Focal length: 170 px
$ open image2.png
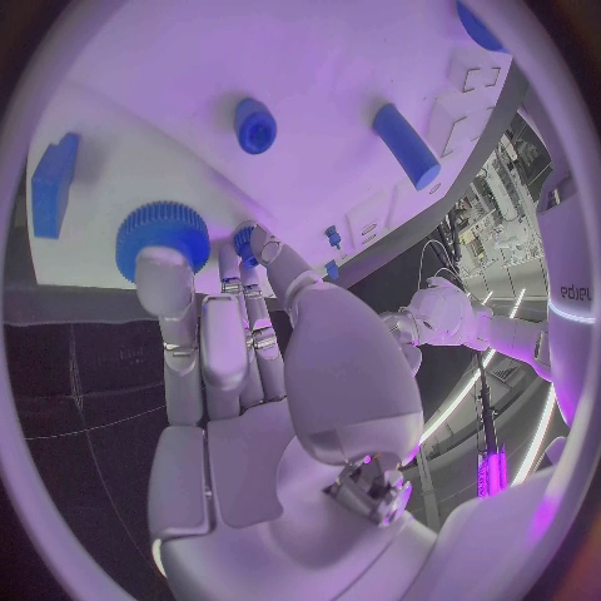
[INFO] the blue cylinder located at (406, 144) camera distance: 5.8 centimeters
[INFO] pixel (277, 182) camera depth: 8.4 centimeters
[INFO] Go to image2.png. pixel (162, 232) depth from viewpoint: 7.2 centimeters
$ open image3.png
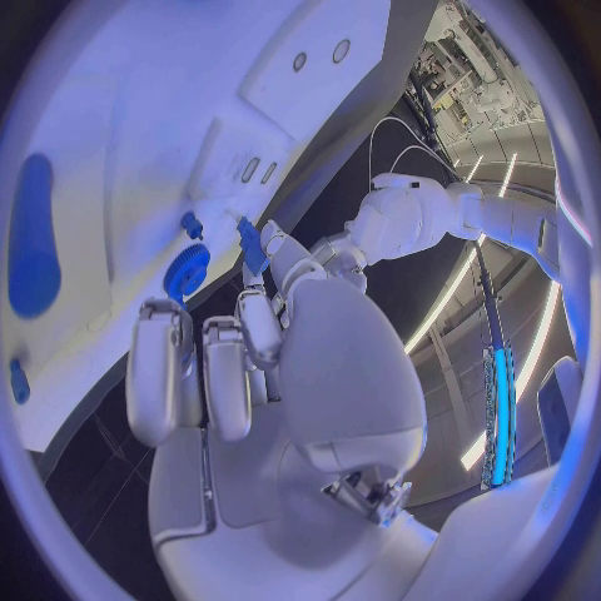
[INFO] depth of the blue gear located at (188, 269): 15.7 centimeters
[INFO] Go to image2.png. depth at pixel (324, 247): 22.5 centimeters
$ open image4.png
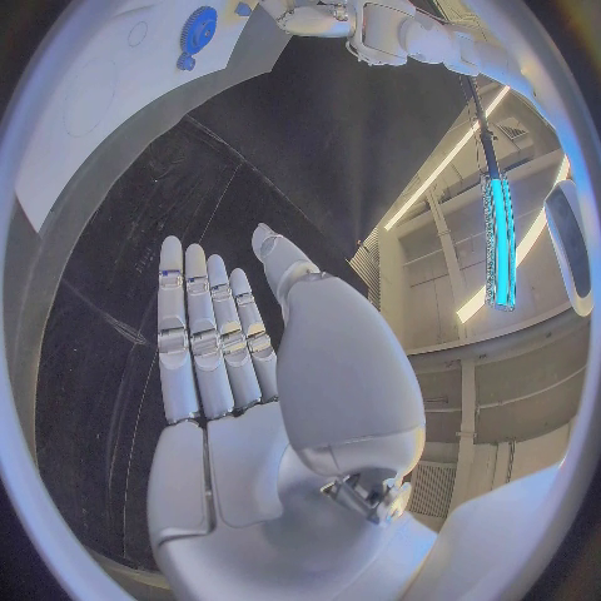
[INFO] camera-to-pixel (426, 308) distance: 214.1 centimeters
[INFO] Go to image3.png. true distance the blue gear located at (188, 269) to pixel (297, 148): 17.7 centimeters
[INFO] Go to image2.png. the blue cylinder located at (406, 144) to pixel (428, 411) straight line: 151.4 centimeters
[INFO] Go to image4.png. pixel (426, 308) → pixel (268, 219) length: 254.9 centimeters
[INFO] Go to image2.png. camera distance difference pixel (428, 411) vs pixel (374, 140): 87.1 centimeters
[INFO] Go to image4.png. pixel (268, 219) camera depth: 86.1 centimeters
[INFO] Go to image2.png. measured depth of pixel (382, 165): 11.6 centimeters
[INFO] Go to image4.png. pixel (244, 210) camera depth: 78.4 centimeters
